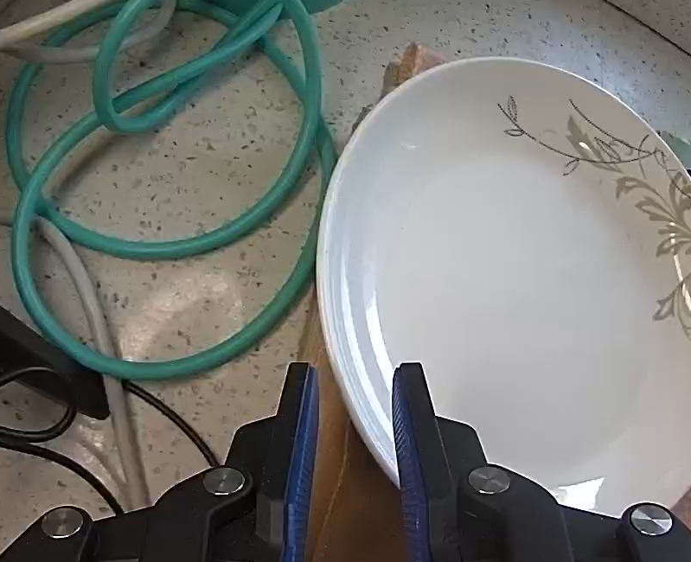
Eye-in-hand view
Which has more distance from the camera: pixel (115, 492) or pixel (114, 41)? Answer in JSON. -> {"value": "pixel (115, 492)"}
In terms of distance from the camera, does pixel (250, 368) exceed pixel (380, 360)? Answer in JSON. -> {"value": true}
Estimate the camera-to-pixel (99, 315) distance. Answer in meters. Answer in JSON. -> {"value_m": 0.176}
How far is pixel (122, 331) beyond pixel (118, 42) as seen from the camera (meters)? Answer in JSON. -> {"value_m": 0.048}
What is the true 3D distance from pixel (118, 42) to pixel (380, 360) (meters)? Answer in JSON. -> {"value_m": 0.126}
